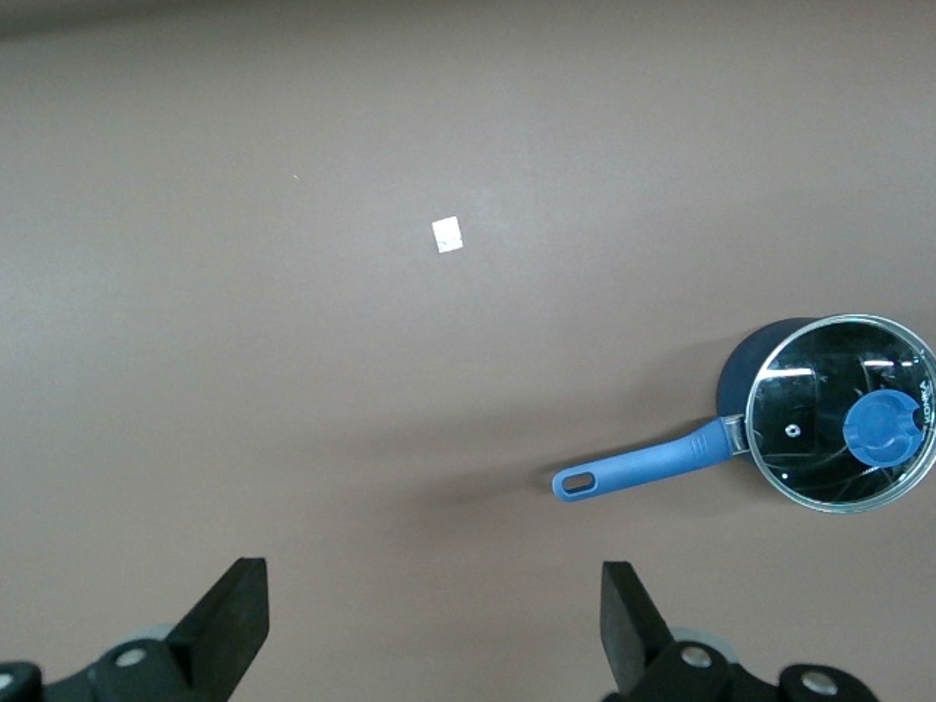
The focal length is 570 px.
Suppose a hand presses on the camera-view right side of the blue knob and shoves it sideways; will the blue knob go toward the gripper or away from the gripper?
Answer: toward the gripper
Relative to the gripper, which way, right or left in the camera view, is the blue knob's sideways misalignment?
Answer: right
Is the pixel column number of the pot at (824, 398) lower than that of the image's centre column?
Answer: no
